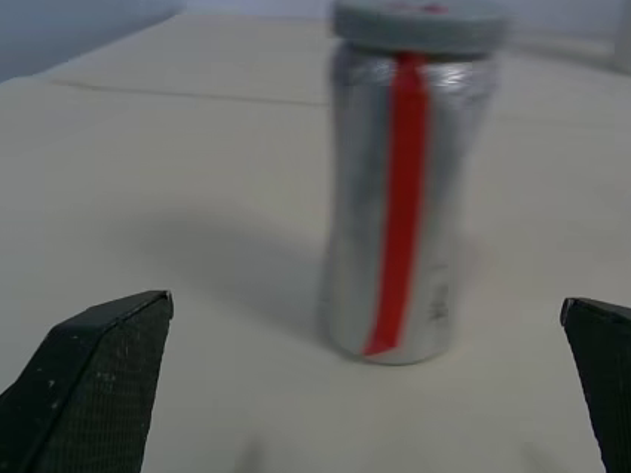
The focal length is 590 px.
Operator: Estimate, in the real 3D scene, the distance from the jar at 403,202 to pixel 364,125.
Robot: approx 0.024 m
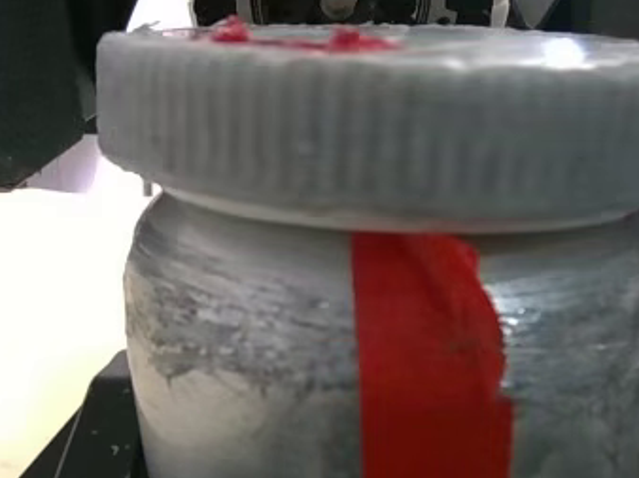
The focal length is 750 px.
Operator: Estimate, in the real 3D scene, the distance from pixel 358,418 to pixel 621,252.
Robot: approx 0.025 m
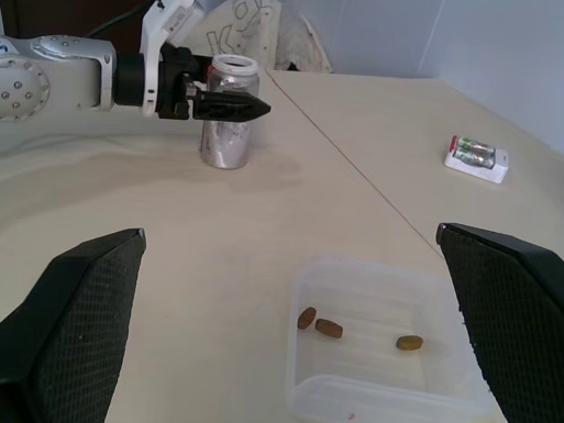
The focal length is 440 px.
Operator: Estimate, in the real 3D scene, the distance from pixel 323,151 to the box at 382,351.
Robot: approx 0.293 m
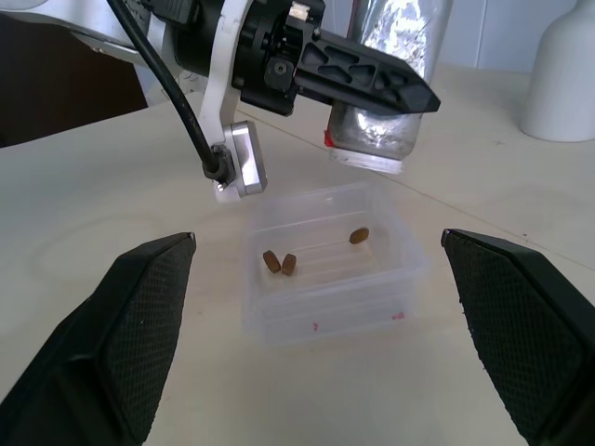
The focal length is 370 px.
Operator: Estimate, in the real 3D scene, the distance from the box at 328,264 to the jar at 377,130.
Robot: approx 0.124 m
